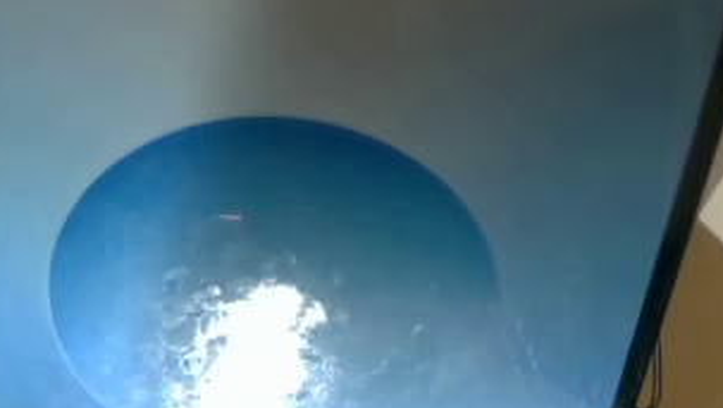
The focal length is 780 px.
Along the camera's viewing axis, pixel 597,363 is 85mm out.
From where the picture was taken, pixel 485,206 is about 75mm away.
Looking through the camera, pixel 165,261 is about 76mm away.
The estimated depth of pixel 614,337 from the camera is 83mm.
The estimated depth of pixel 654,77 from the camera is 70mm.
